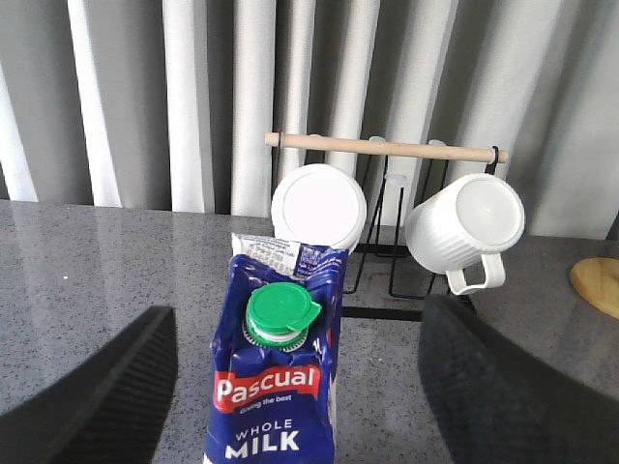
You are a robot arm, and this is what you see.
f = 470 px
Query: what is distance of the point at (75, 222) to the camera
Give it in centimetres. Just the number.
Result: 62.2
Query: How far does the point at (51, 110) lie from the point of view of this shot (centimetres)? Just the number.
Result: 61.4
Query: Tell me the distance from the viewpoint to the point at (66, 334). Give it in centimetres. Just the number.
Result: 45.1
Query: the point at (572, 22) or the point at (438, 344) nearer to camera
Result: point at (438, 344)
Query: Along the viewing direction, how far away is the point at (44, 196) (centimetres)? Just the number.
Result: 65.9
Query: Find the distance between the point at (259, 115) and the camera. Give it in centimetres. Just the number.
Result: 57.4
